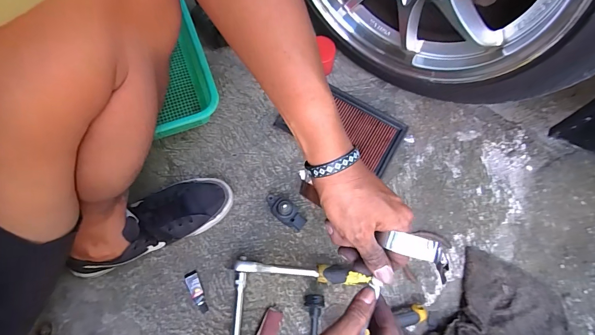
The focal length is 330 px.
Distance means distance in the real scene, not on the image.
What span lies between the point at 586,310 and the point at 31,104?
2.676 feet

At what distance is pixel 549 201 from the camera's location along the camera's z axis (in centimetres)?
62.6

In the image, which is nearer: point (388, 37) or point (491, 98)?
point (491, 98)

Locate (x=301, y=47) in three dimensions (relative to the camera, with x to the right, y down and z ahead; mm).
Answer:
(3, -95, 258)

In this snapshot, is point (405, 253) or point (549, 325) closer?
point (405, 253)

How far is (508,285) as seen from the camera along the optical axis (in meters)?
0.577

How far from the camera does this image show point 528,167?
64.8cm

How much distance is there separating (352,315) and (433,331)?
353 millimetres

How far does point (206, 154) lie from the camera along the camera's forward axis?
2.108 ft

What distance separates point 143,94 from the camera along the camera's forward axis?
25.7 centimetres

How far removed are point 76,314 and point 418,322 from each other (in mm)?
564

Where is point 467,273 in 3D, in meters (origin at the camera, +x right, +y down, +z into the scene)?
(0.302, 0.188, 0.581)

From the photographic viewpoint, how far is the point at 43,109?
0.217 meters

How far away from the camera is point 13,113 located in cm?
21.0

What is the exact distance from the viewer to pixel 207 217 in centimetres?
56.0

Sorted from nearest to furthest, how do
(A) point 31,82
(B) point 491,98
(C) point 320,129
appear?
(A) point 31,82
(C) point 320,129
(B) point 491,98

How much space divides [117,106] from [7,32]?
77 mm

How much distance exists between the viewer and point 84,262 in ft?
1.596

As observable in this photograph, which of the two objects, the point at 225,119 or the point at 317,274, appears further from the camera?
the point at 225,119

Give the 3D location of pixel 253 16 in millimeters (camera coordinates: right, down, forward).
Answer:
(-34, -116, 251)

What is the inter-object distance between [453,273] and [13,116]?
0.642 meters

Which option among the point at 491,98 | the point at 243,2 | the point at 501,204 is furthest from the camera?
the point at 501,204

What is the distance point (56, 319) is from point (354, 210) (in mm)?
525
